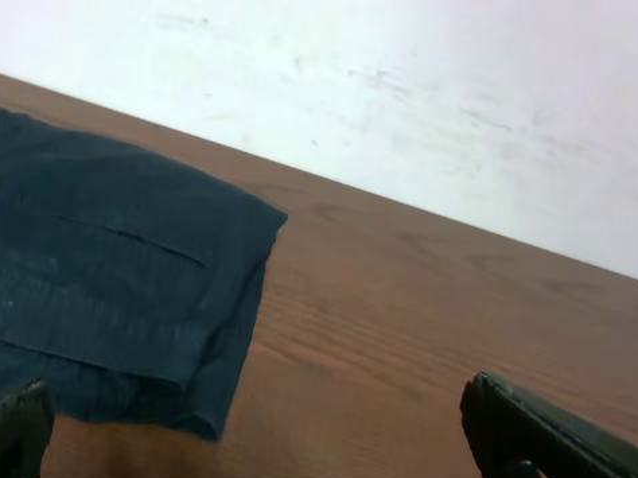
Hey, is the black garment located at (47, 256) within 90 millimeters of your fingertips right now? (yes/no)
No
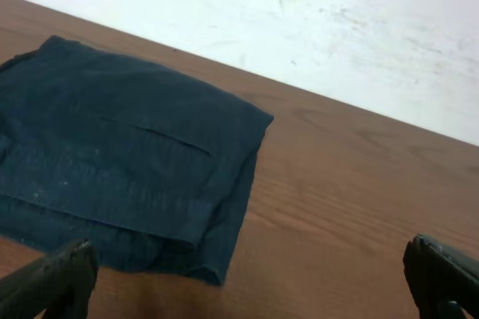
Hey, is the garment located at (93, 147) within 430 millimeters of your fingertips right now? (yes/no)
Yes
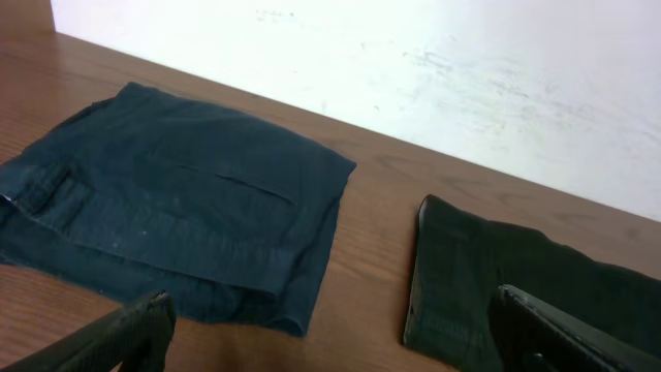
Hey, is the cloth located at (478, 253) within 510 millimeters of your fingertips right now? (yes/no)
Yes
